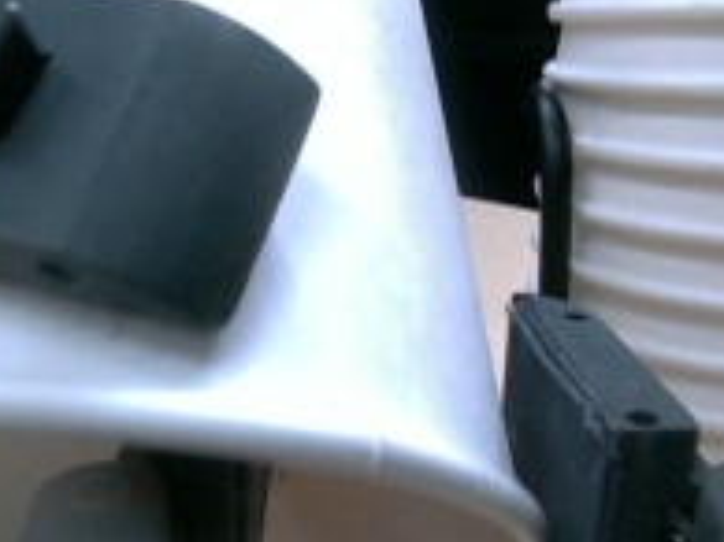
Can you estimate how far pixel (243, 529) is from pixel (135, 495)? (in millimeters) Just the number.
11
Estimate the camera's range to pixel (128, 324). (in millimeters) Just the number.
62
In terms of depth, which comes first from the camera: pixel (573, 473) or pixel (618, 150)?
pixel (573, 473)
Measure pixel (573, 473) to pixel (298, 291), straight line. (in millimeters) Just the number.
34
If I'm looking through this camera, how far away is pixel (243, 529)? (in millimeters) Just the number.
73
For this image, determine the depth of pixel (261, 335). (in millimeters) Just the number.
65
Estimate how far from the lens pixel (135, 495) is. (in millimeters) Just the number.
68
